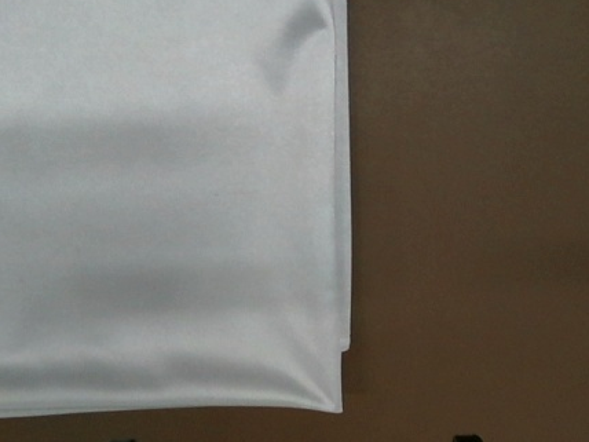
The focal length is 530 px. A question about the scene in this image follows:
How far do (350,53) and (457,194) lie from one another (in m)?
0.12

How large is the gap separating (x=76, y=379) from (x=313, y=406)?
0.552 feet

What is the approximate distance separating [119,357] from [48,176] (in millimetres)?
130

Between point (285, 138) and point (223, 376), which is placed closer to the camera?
point (285, 138)

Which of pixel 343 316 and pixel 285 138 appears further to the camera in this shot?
pixel 343 316

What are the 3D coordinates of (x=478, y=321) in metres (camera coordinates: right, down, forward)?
(0.135, 0.074, 0.380)

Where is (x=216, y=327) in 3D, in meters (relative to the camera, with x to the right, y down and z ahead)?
(-0.053, 0.074, 0.370)

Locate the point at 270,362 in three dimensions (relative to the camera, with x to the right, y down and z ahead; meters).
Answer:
(-0.017, 0.100, 0.373)

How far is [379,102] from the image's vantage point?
346 mm

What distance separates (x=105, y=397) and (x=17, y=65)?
0.744ft

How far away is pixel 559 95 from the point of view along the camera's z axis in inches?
13.52

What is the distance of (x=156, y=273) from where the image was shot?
0.36 meters

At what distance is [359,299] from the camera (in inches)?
14.82

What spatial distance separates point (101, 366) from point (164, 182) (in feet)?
0.46

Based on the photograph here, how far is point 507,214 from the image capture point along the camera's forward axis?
362 mm

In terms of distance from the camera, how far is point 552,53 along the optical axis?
33.8 cm

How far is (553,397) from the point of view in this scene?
394mm

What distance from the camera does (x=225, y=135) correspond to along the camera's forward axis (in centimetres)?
34.5

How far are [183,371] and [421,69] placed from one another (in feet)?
0.85

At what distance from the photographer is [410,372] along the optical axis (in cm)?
38.9

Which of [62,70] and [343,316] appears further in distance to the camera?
[343,316]
